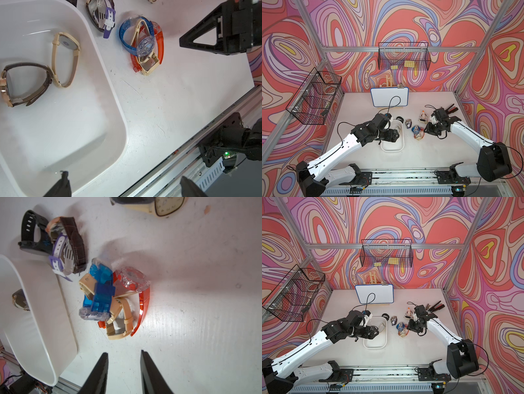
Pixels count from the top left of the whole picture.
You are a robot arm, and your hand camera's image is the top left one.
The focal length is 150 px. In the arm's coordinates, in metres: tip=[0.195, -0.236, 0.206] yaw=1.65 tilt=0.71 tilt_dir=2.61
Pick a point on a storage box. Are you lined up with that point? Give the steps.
Storage box: at (58, 133)
Going straight down, the gripper lands at: (76, 142)
Offset right in the picture ~ -0.029 m
Offset up in the picture ~ 0.016 m
Picture right, in the arm's axes = (cos(yaw), sin(yaw)) = (cos(1.65), sin(1.65)) = (-0.079, 0.997)
Picture up, in the arm's axes = (-sin(yaw), cos(yaw)) = (-0.997, -0.079)
Move = offset right * picture right + offset up * picture up = -0.029 * (-0.079, 0.997) + 0.016 * (-0.997, -0.079) = (-0.014, -0.030) m
New position = tip + move = (0.195, -0.236) + (-0.014, -0.030) = (0.181, -0.266) m
Length of the move = sqrt((-0.014)**2 + (-0.030)**2) = 0.033 m
Lined up (within 0.02 m)? 0.033 >= 0.02, so no
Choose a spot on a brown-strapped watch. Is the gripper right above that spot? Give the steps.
Brown-strapped watch: at (24, 83)
Going straight down, the gripper lands at: (76, 142)
Offset right in the picture ~ -0.081 m
Offset up in the picture ~ 0.091 m
Picture right, in the arm's axes = (cos(yaw), sin(yaw)) = (cos(1.65), sin(1.65)) = (-0.079, 0.997)
Picture up, in the arm's axes = (-sin(yaw), cos(yaw)) = (-0.997, -0.079)
Move = offset right * picture right + offset up * picture up = -0.081 * (-0.079, 0.997) + 0.091 * (-0.997, -0.079) = (-0.084, -0.088) m
New position = tip + move = (0.195, -0.236) + (-0.084, -0.088) = (0.111, -0.324) m
Length of the move = sqrt((-0.084)**2 + (-0.088)**2) = 0.122 m
Lined up (within 0.02 m)? 0.122 >= 0.02, so no
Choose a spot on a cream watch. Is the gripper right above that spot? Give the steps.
Cream watch: at (66, 58)
Going straight down, the gripper lands at: (76, 142)
Offset right in the picture ~ -0.021 m
Offset up in the picture ~ 0.139 m
Picture right, in the arm's axes = (cos(yaw), sin(yaw)) = (cos(1.65), sin(1.65)) = (-0.079, 0.997)
Picture up, in the arm's axes = (-sin(yaw), cos(yaw)) = (-0.997, -0.079)
Move = offset right * picture right + offset up * picture up = -0.021 * (-0.079, 0.997) + 0.139 * (-0.997, -0.079) = (-0.137, -0.032) m
New position = tip + move = (0.195, -0.236) + (-0.137, -0.032) = (0.058, -0.268) m
Length of the move = sqrt((-0.137)**2 + (-0.032)**2) = 0.141 m
Lined up (within 0.02 m)? 0.141 >= 0.02, so no
